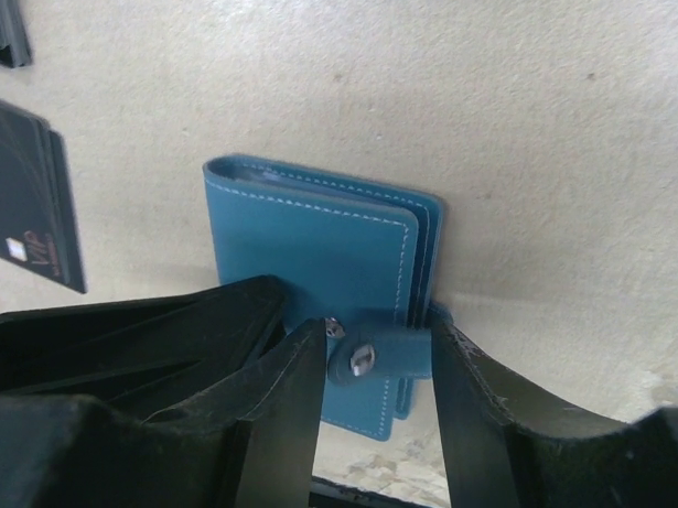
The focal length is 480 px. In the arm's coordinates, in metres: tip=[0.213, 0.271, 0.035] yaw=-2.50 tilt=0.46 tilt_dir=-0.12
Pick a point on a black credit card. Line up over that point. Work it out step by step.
Black credit card: at (2, 149)
Where the gripper would land: (388, 316)
Offset right in the picture ≈ -0.168 m
Offset up in the picture ≈ 0.037 m
Picture right, in the arm's axes = (cos(yaw), sin(yaw)) = (cos(-2.50), sin(-2.50)) = (-0.801, -0.598)
Picture up, in the arm's axes = (-sin(yaw), cos(yaw)) = (0.598, -0.801)
Move = offset right · picture right + offset up · picture up = -0.168 · (-0.801, -0.598) + 0.037 · (0.598, -0.801) = (0.157, 0.071) m
New position = tip + move = (0.213, 0.271) + (0.157, 0.071) = (0.370, 0.342) m
Distance to move = √(0.157² + 0.071²) = 0.172 m
Lined up already (within 0.02 m)? 0.172 ≥ 0.02, so no
